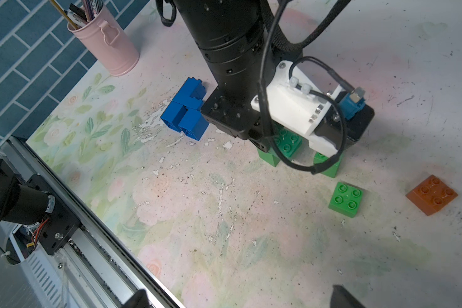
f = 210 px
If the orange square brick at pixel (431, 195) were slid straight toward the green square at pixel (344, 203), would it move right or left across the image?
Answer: left
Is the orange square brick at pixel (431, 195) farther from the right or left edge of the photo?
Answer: left
